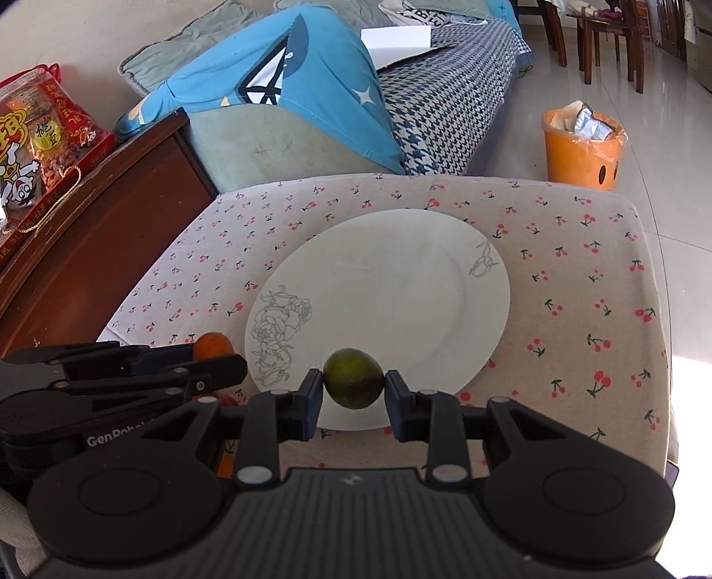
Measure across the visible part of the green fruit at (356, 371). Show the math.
Actual size ≈ 2.5 cm
Edge pixels: (339, 404), (366, 353)
Apparent size = √((366 − 339)² + (404 − 353)²) = 58 px
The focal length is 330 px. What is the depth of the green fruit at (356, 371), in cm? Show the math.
Distance from the camera = focal length × actual size ÷ apparent size = 330 × 2.5 ÷ 58 = 14.2 cm
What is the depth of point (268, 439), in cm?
6.9
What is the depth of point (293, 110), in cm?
33.1
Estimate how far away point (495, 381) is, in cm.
18.4
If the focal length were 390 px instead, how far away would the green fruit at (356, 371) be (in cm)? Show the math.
Distance from the camera = focal length × actual size ÷ apparent size = 390 × 2.5 ÷ 58 = 16.8 cm
